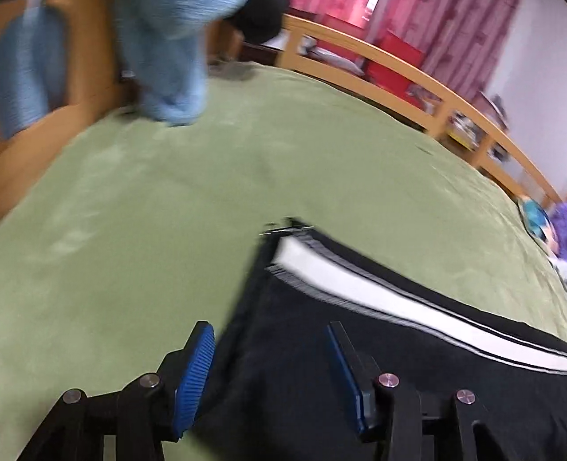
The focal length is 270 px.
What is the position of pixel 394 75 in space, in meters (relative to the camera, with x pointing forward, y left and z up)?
(1.804, -0.893, 1.255)

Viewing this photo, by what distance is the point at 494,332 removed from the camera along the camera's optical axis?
11.11 inches

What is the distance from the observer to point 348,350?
0.091 m

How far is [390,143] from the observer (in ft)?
2.415

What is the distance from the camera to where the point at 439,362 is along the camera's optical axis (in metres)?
0.232

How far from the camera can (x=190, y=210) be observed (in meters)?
0.292

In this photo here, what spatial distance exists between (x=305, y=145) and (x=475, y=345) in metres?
0.445

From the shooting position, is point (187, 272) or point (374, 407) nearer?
point (374, 407)

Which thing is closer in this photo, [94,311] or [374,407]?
[374,407]

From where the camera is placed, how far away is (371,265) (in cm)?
28.5

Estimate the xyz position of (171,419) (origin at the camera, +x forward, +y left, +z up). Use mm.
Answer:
(58, 31, -52)

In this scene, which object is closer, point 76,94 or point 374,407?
point 374,407

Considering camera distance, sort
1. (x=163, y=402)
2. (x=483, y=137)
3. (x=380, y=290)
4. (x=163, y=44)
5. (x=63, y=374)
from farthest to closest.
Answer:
(x=483, y=137) → (x=163, y=44) → (x=380, y=290) → (x=63, y=374) → (x=163, y=402)

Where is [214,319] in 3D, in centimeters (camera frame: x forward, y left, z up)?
(21.0, 5.6, -7.2)

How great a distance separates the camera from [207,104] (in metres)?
0.534

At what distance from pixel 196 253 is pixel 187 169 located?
145 mm

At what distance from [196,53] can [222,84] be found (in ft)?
0.804

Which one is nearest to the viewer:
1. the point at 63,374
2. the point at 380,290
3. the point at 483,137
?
the point at 63,374

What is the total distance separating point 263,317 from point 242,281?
46 millimetres

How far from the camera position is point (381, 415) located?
6.3 centimetres

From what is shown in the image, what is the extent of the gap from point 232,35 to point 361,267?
0.954 metres

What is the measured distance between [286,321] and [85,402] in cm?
17.7

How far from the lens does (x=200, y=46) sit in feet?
1.424
